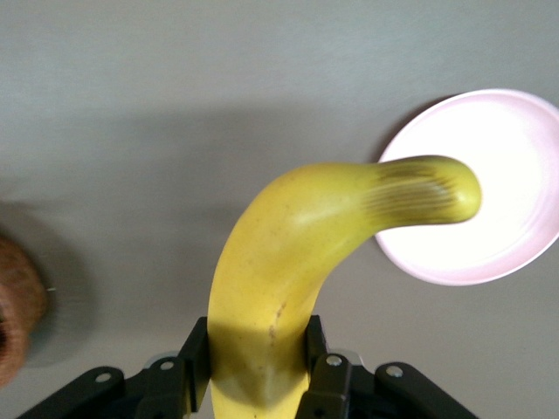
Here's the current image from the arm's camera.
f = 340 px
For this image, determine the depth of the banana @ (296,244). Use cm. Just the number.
11
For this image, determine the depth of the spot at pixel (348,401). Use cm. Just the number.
9
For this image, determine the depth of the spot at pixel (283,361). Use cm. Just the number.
13
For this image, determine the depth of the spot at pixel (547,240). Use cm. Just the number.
33
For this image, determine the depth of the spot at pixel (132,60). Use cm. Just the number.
33
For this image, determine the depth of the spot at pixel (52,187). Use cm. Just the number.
38
